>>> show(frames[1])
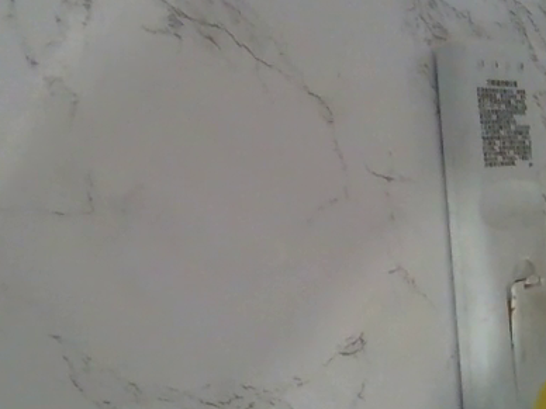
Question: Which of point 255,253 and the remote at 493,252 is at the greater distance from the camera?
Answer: The remote at 493,252.

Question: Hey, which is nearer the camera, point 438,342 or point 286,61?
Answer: Point 286,61.

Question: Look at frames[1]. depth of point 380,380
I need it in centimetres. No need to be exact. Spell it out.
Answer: Twenty-three centimetres.

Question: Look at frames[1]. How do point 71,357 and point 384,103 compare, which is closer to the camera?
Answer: Point 71,357.

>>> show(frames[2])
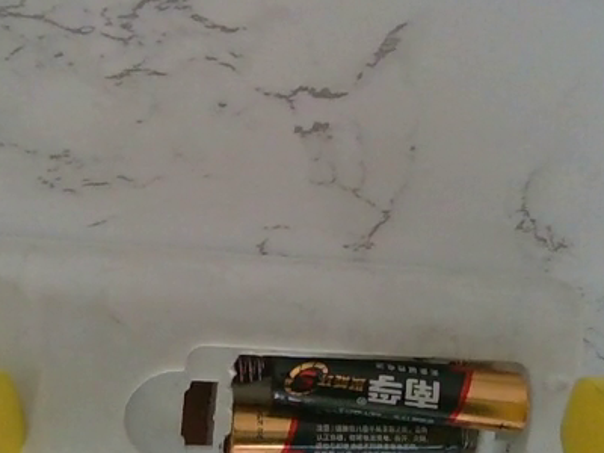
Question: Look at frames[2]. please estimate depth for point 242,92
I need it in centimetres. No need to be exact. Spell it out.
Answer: Eleven centimetres.

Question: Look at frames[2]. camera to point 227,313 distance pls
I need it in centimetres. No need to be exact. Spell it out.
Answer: Ten centimetres.

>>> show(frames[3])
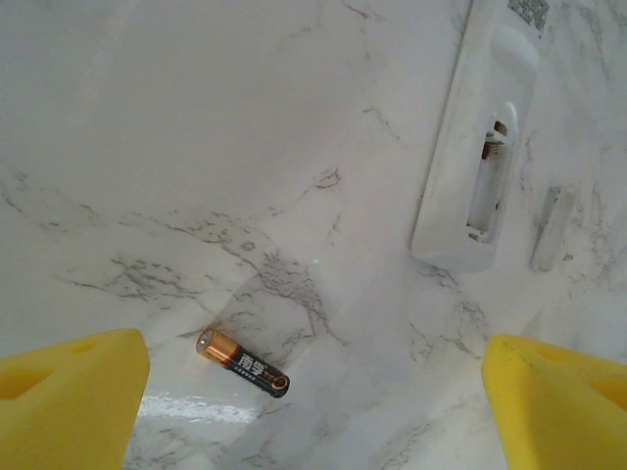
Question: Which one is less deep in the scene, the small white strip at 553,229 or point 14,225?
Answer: Point 14,225.

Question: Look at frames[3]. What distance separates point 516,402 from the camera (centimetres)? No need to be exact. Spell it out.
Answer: Eight centimetres.

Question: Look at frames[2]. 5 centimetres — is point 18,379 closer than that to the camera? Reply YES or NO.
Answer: NO.

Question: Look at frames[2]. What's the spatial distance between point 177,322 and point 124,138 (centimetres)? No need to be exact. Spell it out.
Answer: Four centimetres.

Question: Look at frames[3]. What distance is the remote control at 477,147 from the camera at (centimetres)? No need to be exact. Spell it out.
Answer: Eighteen centimetres.

